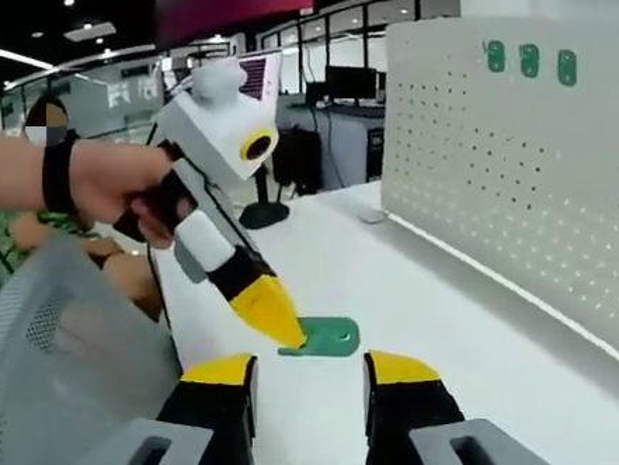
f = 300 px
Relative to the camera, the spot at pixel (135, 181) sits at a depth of 0.18 metres.
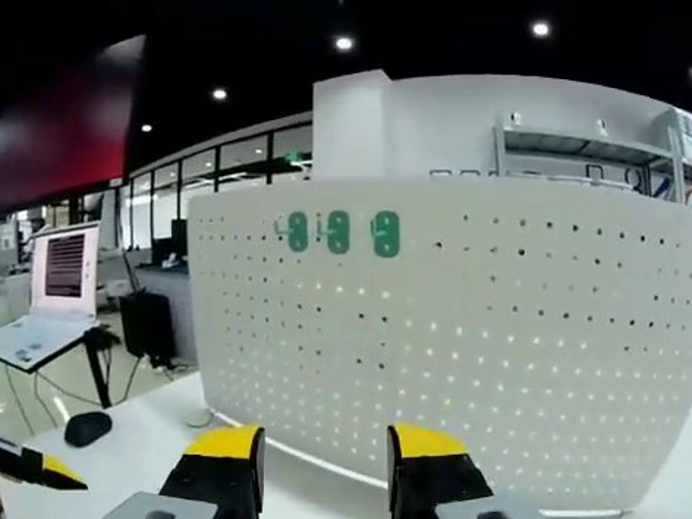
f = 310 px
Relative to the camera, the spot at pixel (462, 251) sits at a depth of 0.27 metres.
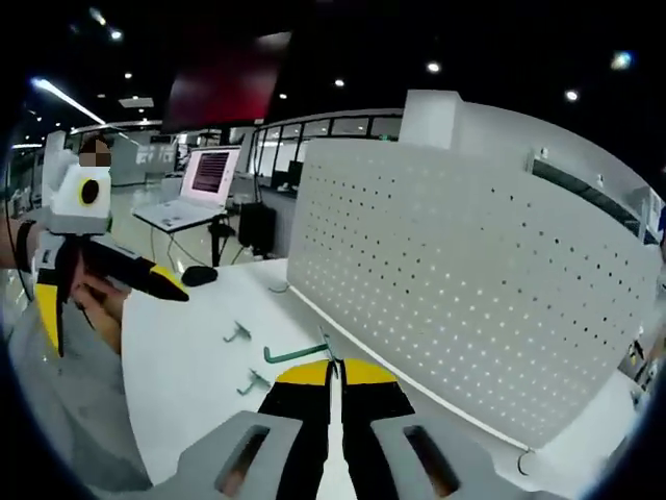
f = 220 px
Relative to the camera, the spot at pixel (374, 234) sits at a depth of 0.36 metres.
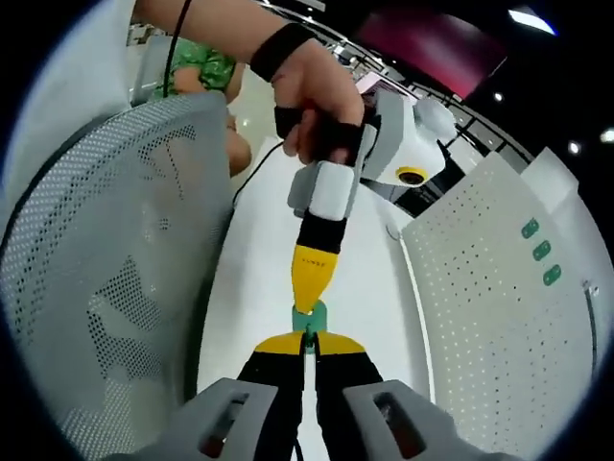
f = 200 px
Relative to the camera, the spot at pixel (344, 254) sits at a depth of 0.37 metres.
